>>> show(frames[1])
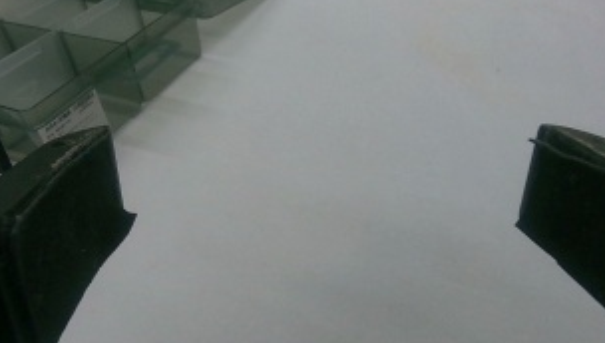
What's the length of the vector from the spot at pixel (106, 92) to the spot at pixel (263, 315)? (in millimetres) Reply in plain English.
The real-world distance between the spot at pixel (106, 92) and the spot at pixel (263, 315) is approximately 136 mm.
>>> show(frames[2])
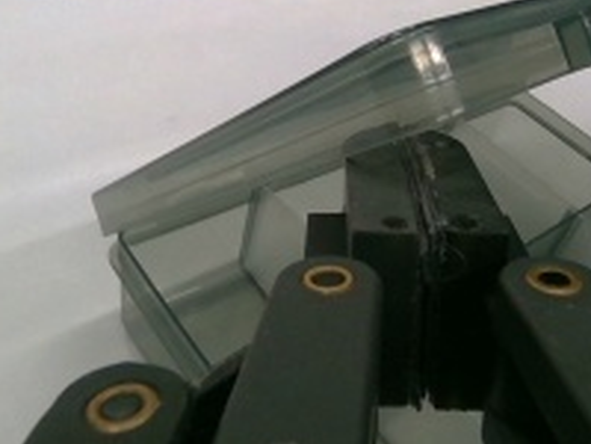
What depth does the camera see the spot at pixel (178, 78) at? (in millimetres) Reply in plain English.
The z-distance from the camera to the spot at pixel (178, 78) is 310 mm.
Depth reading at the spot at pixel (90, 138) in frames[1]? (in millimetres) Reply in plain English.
Seen from the camera, the spot at pixel (90, 138) in frames[1] lies at a depth of 83 mm.
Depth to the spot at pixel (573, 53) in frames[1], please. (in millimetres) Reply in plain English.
The spot at pixel (573, 53) in frames[1] sits 267 mm from the camera.
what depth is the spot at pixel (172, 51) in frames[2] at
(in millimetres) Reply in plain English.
The scene depth at the spot at pixel (172, 51) in frames[2] is 325 mm.
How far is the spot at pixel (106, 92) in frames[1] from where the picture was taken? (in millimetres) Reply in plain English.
The camera's distance to the spot at pixel (106, 92) in frames[1] comes out to 212 mm.
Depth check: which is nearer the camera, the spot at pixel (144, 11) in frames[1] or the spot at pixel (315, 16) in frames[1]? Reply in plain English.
Out of the spot at pixel (144, 11) in frames[1] and the spot at pixel (315, 16) in frames[1], closest to the camera is the spot at pixel (144, 11) in frames[1].
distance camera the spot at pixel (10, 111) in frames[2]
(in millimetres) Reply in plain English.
Along the camera's viewing axis, the spot at pixel (10, 111) in frames[2] is 271 mm out.
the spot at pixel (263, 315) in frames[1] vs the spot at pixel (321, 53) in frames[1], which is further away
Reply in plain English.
Of the spot at pixel (263, 315) in frames[1] and the spot at pixel (321, 53) in frames[1], the more distant from the viewpoint is the spot at pixel (321, 53) in frames[1].
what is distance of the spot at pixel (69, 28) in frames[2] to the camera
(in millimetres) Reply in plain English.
The camera sees the spot at pixel (69, 28) in frames[2] at a depth of 322 mm.
